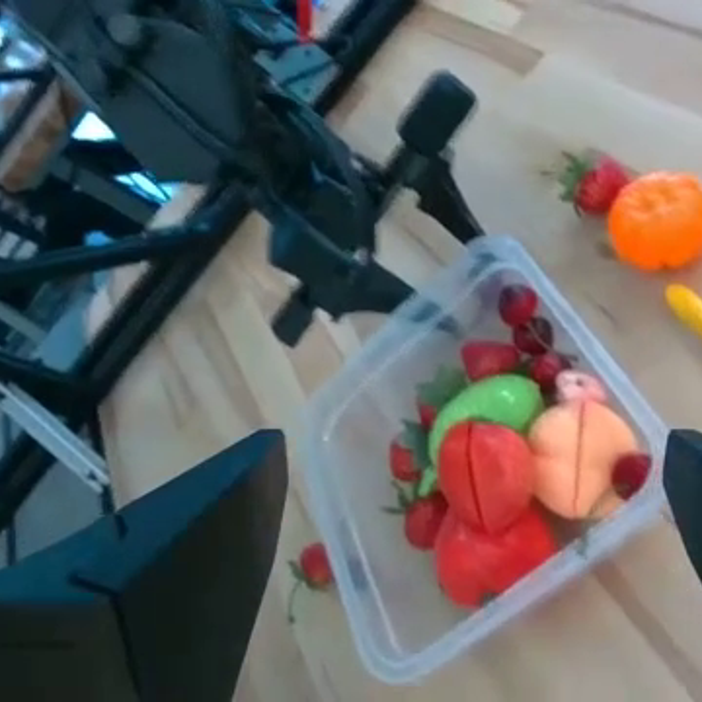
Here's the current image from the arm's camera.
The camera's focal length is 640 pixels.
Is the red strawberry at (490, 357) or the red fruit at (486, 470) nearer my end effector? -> Go with the red fruit.
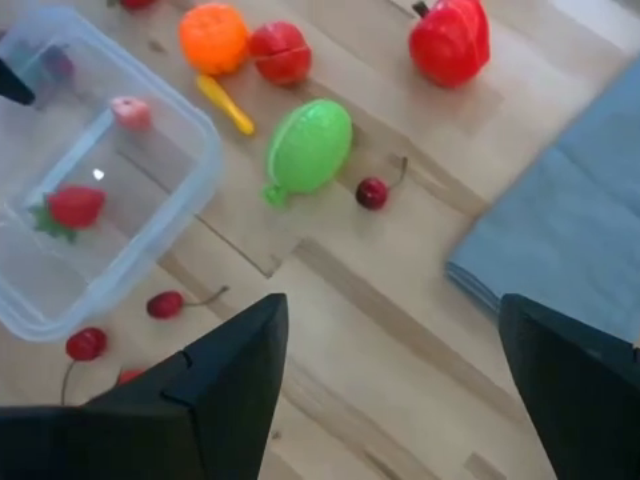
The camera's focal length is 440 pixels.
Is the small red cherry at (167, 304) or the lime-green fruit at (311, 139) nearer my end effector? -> Go with the lime-green fruit.
